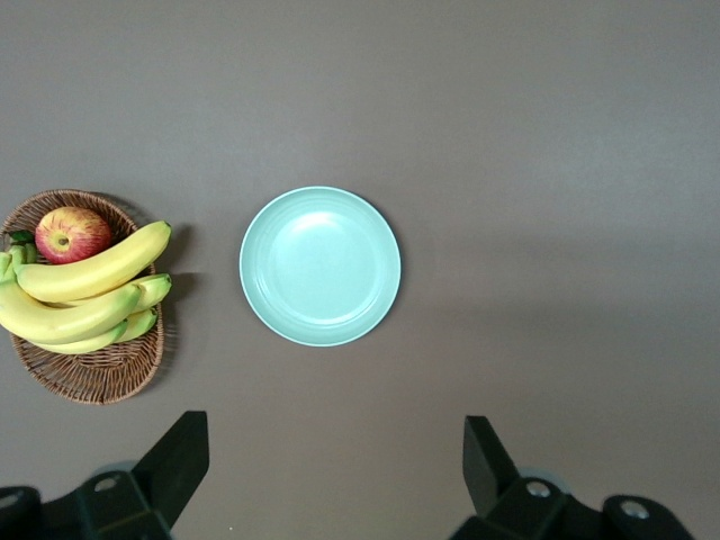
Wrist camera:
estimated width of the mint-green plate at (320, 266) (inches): 7.9
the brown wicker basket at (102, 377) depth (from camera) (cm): 58.6
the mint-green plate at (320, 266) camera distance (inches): 21.9
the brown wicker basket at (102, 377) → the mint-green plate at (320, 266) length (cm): 33.5
